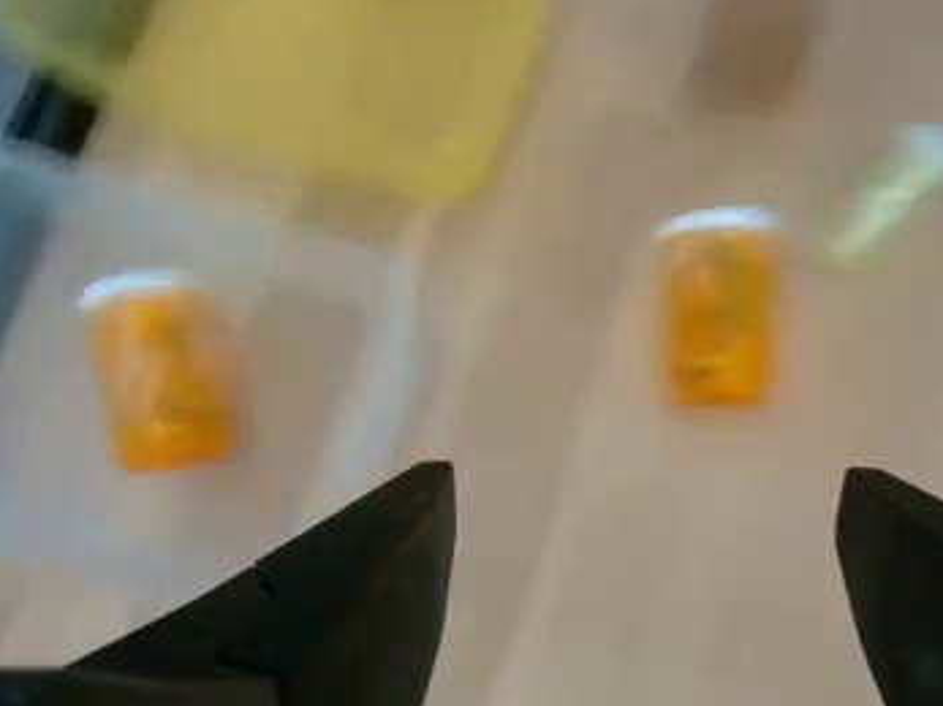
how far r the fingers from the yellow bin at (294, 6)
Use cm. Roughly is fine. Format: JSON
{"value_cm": 35}
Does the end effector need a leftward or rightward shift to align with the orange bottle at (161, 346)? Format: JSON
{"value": "left"}
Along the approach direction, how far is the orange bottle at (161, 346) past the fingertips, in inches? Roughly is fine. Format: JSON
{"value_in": 8}
